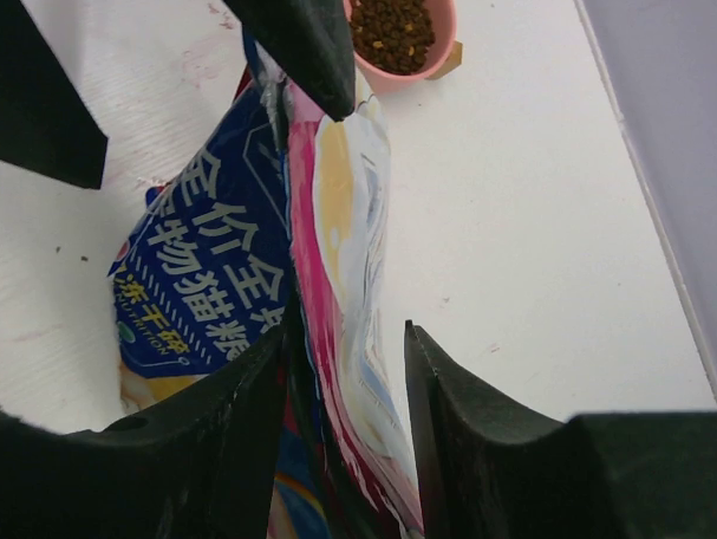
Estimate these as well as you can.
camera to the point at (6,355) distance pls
32.4 cm
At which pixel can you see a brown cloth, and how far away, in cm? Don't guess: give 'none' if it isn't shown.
none
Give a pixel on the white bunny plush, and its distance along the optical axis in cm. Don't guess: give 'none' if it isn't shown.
none
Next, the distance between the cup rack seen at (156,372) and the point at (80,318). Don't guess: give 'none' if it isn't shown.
none
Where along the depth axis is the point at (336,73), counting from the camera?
7.4 cm
